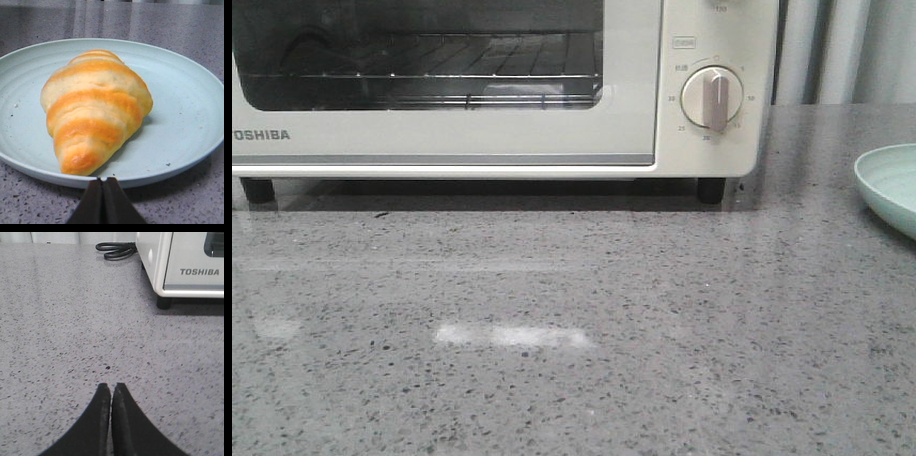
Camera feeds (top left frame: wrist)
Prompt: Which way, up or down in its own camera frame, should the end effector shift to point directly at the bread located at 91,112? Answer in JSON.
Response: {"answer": "up"}

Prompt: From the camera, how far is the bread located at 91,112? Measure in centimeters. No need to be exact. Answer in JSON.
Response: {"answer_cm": 17}

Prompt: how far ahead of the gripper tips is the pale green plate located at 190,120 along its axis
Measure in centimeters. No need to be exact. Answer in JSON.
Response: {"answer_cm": 11}

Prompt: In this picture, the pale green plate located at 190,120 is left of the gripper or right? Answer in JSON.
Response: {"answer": "right"}

